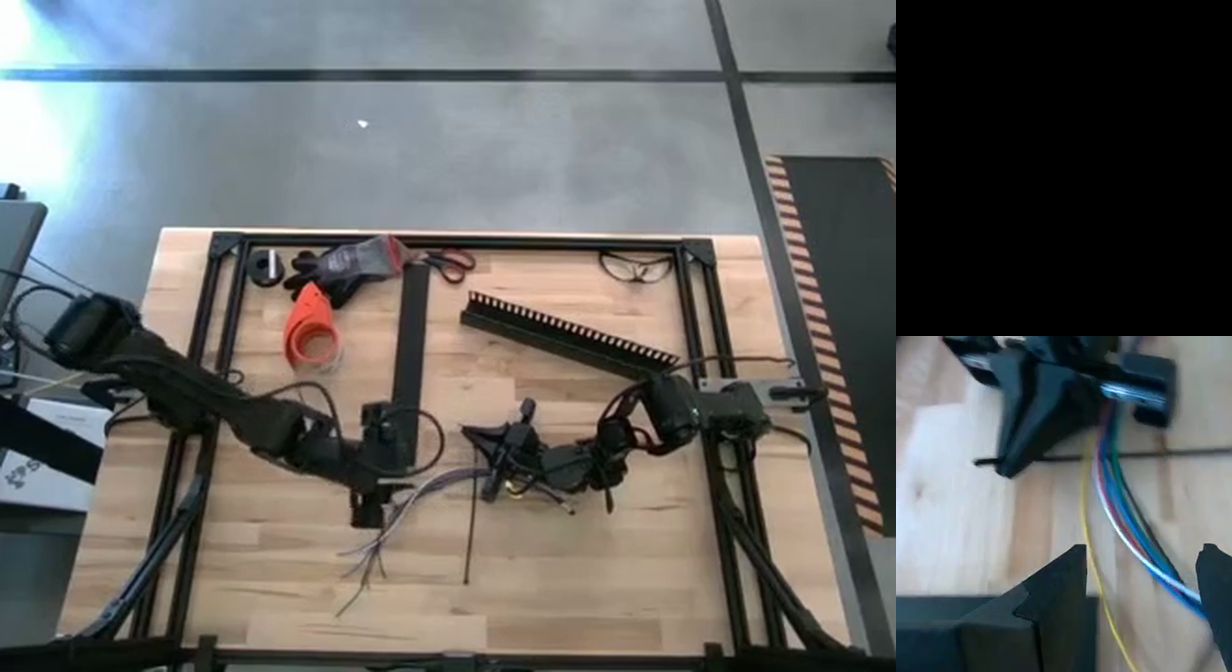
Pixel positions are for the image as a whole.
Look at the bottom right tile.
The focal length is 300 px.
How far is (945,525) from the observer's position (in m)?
0.239

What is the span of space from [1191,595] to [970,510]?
168 millimetres

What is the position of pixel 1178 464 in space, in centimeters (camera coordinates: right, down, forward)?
(8.3, -2.9, 21.0)

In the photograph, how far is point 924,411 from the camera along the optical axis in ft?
0.958

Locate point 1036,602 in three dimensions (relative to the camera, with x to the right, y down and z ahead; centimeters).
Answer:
(-0.6, 2.1, 6.6)

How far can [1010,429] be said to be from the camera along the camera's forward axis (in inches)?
8.11

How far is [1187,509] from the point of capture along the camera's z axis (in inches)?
7.69

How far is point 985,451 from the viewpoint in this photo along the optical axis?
10.13 inches

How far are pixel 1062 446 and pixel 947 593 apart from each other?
0.133 m

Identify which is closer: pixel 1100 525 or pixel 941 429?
pixel 1100 525

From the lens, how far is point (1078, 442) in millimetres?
238

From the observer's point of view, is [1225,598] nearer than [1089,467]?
Yes

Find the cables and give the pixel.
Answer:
[1124, 513]

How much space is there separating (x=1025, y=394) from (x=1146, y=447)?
0.093 meters

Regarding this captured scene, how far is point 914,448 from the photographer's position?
27.7 cm

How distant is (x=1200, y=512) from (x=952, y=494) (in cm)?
18.5

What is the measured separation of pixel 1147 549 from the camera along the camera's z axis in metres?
0.191
